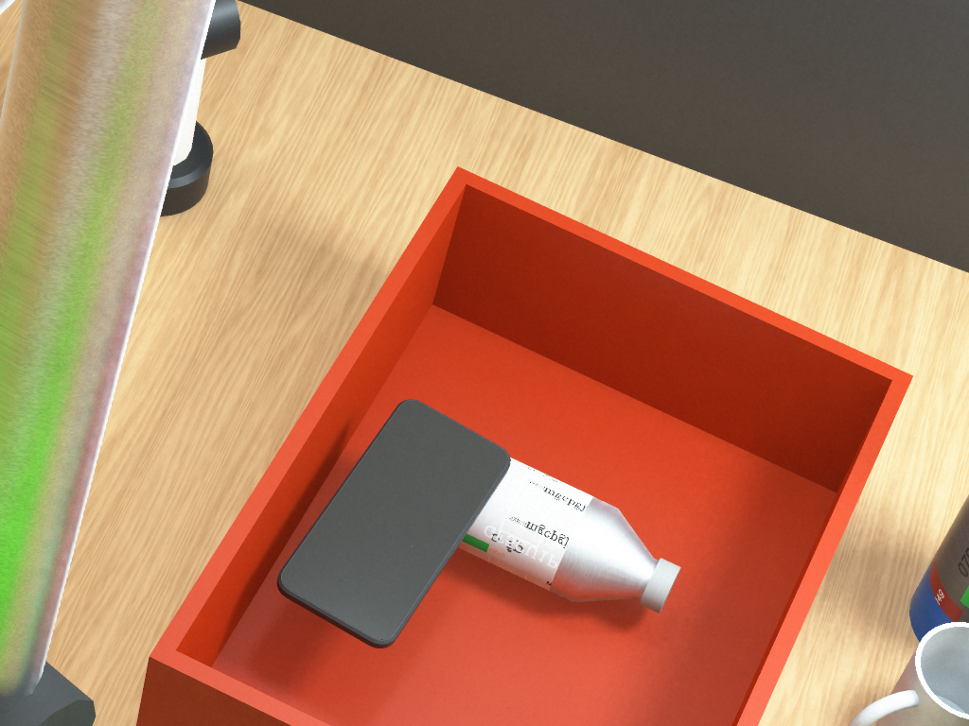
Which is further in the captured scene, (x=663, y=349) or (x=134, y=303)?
(x=663, y=349)

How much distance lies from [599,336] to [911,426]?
218 mm

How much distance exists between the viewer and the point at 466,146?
1.934 meters

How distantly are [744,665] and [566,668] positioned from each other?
0.108 m

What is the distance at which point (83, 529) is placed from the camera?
66.68 inches

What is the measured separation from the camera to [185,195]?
1.836 metres

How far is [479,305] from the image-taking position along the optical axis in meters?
1.825

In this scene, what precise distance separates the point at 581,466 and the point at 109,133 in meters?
0.758

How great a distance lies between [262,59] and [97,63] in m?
0.907

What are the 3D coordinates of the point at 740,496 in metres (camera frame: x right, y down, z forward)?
(0.158, 0.082, 1.795)

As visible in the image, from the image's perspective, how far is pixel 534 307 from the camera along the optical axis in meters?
1.805

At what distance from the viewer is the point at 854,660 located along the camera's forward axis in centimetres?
174.0

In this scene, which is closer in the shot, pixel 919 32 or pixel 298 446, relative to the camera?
pixel 298 446

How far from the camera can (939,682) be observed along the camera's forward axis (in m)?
1.720

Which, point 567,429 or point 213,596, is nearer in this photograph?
point 213,596

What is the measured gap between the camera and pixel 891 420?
170.2 centimetres

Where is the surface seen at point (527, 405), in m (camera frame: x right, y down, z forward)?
(0.027, 0.026, 1.808)
